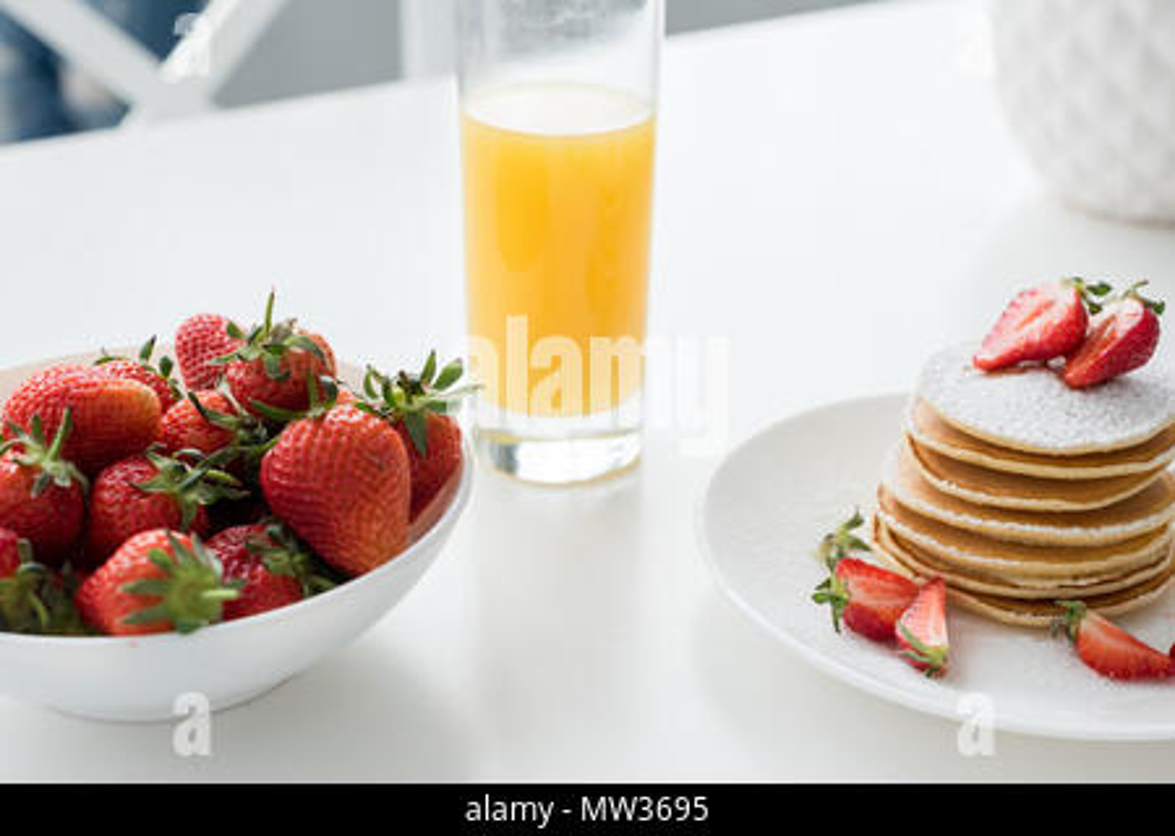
Query: At what distance from the camera does the strawberry at (340, 484) appear? Reply in plain English.
Result: I'd estimate 71.4 centimeters.
Query: Judging from the image, how far is the orange juice at (557, 244) from the pile of strawberries at (1074, 330)? Reply in plain English.
Result: They're about 18.5 centimeters apart.
Query: Guess how far the strawberry half at (1040, 325) is from the lens. Reply in plain English.
Result: That's 81.1 centimeters.
Query: In the actual world, the strawberry at (340, 484) is how far from the pancake at (1024, 487)? Reply in plain English.
Result: Best guess: 22.6 centimeters.
Query: Depth to the pancake at (1024, 487), please. Reply in plain English.
Result: That's 78.3 centimeters.
